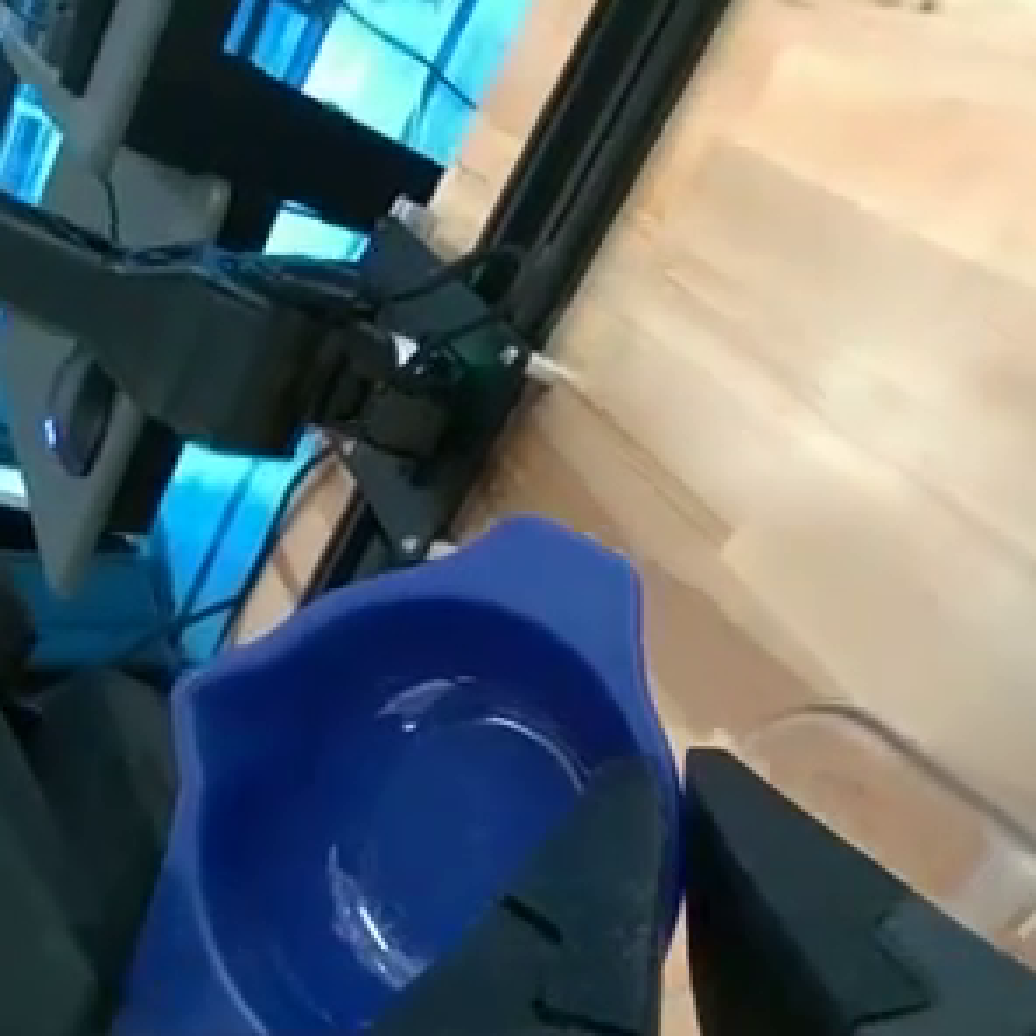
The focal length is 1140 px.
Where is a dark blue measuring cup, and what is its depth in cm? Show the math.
Pixel: (393, 740)
Edge pixels: (138, 945), (639, 611)
Apparent span = sqrt((639 - 138)**2 + (945 - 611)**2) = 602 px
Real span ~ 6.4 cm
Depth = focal length * real span / apparent span = 1140 * 6.4 / 602 = 12.1 cm
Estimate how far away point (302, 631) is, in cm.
11.9
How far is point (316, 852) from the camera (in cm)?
12.4
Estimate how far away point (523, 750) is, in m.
0.120
